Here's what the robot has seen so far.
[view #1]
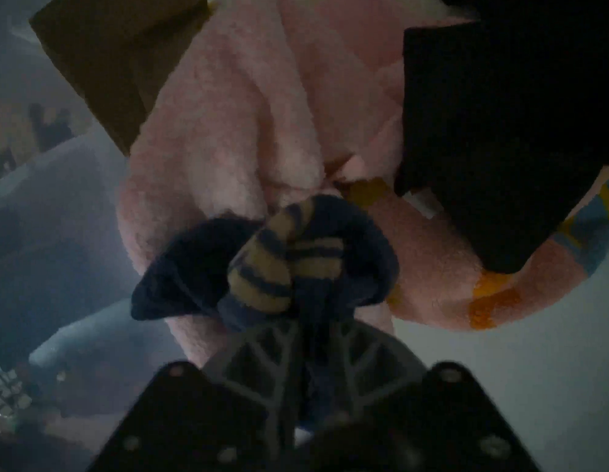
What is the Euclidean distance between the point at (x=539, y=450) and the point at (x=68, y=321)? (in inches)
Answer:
~22.2 inches.
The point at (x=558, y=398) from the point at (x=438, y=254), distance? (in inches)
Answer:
~13.2 inches.
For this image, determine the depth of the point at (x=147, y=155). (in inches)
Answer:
~4.7 inches.
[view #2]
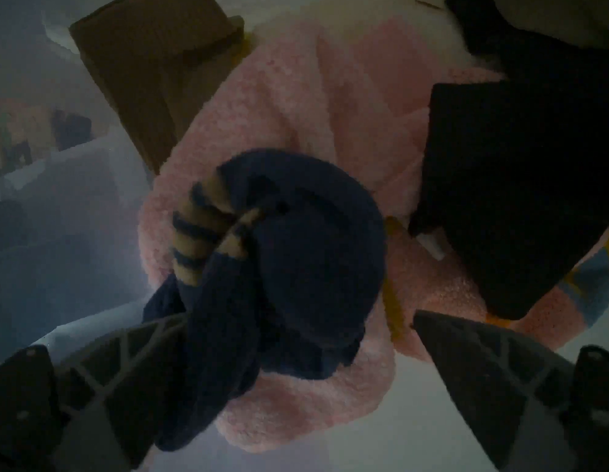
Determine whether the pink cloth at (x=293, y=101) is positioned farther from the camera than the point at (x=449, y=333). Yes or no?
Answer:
Yes.
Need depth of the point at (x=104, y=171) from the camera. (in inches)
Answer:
~8.2 inches.
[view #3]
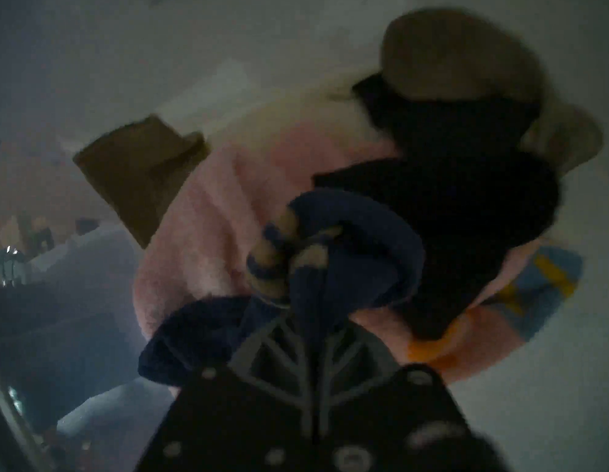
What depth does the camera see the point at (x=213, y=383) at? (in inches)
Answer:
~3.0 inches.
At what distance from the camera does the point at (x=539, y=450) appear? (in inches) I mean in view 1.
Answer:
~12.5 inches.
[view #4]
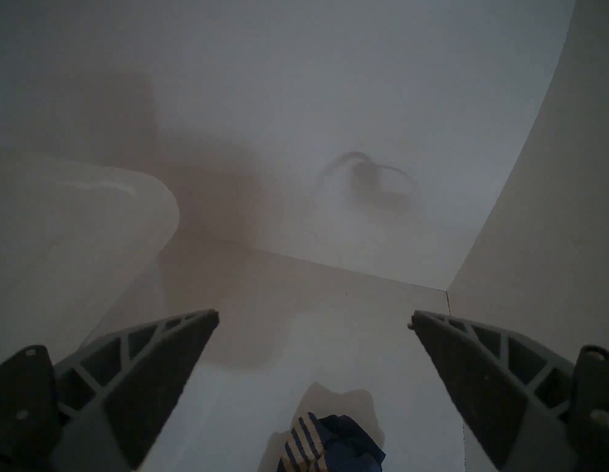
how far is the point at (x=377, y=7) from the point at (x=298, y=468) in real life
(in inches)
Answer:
~17.6 inches.
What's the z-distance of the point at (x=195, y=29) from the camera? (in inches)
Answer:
~12.4 inches.
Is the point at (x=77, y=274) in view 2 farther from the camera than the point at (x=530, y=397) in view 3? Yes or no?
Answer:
No.
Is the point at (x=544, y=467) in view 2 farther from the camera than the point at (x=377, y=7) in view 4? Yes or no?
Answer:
No.
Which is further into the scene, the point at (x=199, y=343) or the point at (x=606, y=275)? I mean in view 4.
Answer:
The point at (x=606, y=275).
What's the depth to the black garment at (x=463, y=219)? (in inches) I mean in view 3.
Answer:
~6.5 inches.
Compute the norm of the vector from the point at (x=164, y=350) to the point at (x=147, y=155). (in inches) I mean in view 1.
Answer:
~6.9 inches.
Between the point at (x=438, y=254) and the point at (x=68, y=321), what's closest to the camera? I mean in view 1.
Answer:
The point at (x=438, y=254).
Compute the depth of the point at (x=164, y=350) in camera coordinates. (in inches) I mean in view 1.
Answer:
~9.2 inches.
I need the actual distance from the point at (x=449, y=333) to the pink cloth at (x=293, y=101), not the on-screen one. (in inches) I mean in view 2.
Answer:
~4.0 inches.
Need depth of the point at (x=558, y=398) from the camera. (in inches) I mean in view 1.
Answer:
~11.7 inches.
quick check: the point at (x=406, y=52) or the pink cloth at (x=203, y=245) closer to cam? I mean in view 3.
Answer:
The pink cloth at (x=203, y=245).
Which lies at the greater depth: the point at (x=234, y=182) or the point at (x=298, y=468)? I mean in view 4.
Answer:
The point at (x=234, y=182).
